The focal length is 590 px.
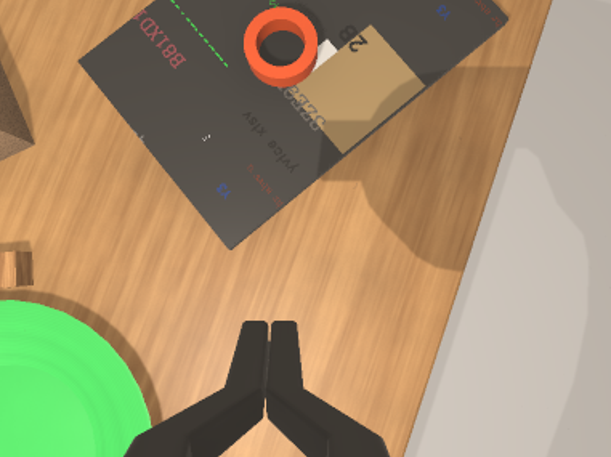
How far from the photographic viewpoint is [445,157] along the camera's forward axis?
0.399 metres

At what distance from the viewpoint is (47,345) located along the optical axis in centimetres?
39.0

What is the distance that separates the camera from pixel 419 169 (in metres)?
0.399

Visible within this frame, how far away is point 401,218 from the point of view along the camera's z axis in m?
0.398

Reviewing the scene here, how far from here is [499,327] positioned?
1.050 metres

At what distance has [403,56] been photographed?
39.2cm

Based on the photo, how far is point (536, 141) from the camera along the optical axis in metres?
1.066

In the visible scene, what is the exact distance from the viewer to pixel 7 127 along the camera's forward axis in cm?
37.5
